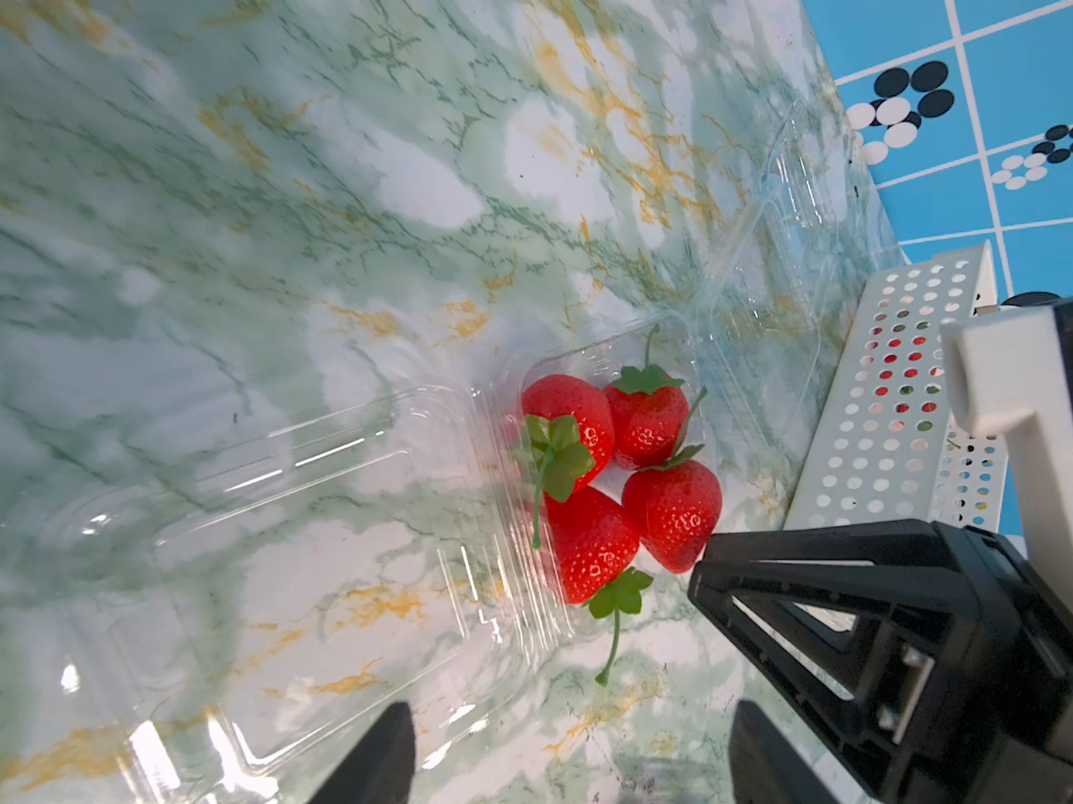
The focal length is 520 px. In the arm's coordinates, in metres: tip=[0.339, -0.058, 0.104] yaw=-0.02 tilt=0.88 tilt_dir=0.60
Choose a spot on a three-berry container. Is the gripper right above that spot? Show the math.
Three-berry container: at (313, 571)
Where the gripper would land: (355, 611)
Offset right in the image: about -0.012 m
Offset up in the image: about 0.014 m
Image right, in the arm's axes = (cos(yaw), sin(yaw)) = (cos(-0.02), sin(-0.02)) = (1.000, -0.020)
Image up, in the arm's axes = (-sin(yaw), cos(yaw)) = (0.020, 1.000)
Move = offset right * image right + offset up * image up = -0.012 * (1.000, -0.020) + 0.014 * (0.020, 1.000) = (-0.012, 0.014) m
Goal = tip + move = (0.339, -0.058) + (-0.012, 0.014) = (0.327, -0.044) m
Distance to move = sqrt((-0.012)^2 + 0.014^2) = 0.018 m
Lined up (within 0.02 m)? 0.018 < 0.02, so yes
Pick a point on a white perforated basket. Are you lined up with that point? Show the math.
White perforated basket: at (890, 461)
Where the gripper would land: (355, 611)
Offset right in the image: about 0.317 m
Offset up in the image: about 0.033 m
Image right, in the arm's axes = (cos(yaw), sin(yaw)) = (cos(-0.02), sin(-0.02)) = (1.000, -0.020)
Image up, in the arm's axes = (-sin(yaw), cos(yaw)) = (0.020, 1.000)
Move = offset right * image right + offset up * image up = 0.317 * (1.000, -0.020) + 0.033 * (0.020, 1.000) = (0.318, 0.027) m
Goal = tip + move = (0.339, -0.058) + (0.318, 0.027) = (0.657, -0.031) m
Distance to move = sqrt(0.318^2 + 0.027^2) = 0.319 m
Lined up (within 0.02 m)? 0.319 >= 0.02, so no
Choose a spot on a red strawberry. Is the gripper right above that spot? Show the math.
Red strawberry: at (674, 500)
Where the gripper would land: (355, 611)
Offset right in the image: about 0.100 m
Offset up in the image: about 0.027 m
Image right, in the arm's axes = (cos(yaw), sin(yaw)) = (cos(-0.02), sin(-0.02)) = (1.000, -0.020)
Image up, in the arm's axes = (-sin(yaw), cos(yaw)) = (0.020, 1.000)
Move = offset right * image right + offset up * image up = 0.100 * (1.000, -0.020) + 0.027 * (0.020, 1.000) = (0.101, 0.025) m
Goal = tip + move = (0.339, -0.058) + (0.101, 0.025) = (0.440, -0.033) m
Distance to move = sqrt(0.101^2 + 0.025^2) = 0.104 m
Lined up (within 0.02 m)? 0.104 >= 0.02, so no
